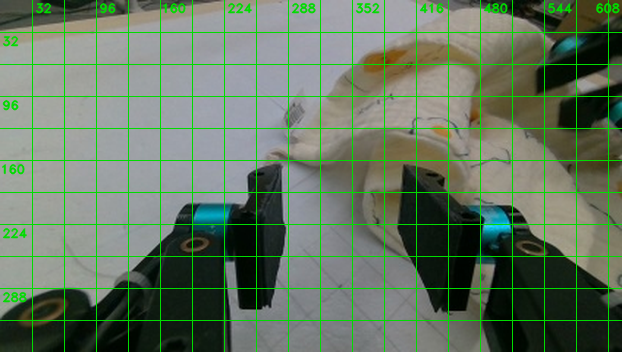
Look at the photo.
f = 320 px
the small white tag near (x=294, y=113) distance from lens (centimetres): 21.8
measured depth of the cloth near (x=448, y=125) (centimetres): 13.8
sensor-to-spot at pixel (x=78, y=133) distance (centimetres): 18.4
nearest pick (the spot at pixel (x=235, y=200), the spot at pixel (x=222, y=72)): spot at pixel (x=235, y=200)
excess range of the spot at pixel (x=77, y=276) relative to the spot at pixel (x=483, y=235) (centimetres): 5.5
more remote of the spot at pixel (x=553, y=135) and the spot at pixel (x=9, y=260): spot at pixel (x=553, y=135)
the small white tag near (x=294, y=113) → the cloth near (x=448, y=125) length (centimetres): 10.9
